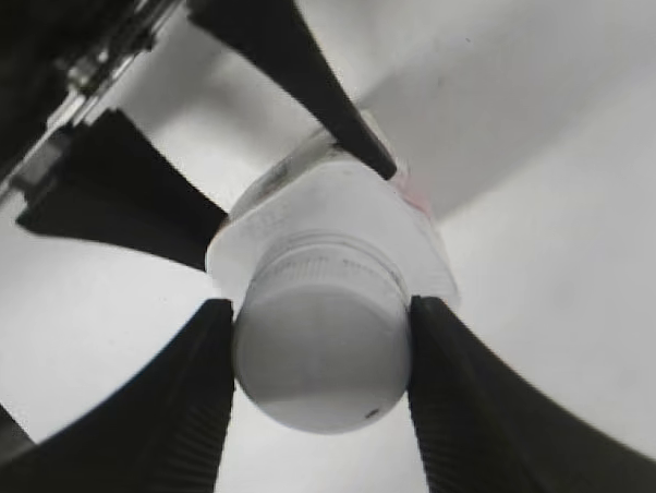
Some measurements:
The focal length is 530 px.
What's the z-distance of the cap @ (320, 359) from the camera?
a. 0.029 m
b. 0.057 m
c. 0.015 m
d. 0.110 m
d
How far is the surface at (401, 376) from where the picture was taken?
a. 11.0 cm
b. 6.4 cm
a
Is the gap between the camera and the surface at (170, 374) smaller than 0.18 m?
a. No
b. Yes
b
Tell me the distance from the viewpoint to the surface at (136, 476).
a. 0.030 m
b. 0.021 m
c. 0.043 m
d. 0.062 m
d
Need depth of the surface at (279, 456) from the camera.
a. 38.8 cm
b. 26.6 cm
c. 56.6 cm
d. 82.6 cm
b
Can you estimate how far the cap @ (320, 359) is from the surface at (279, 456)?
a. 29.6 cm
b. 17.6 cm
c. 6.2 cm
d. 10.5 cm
b
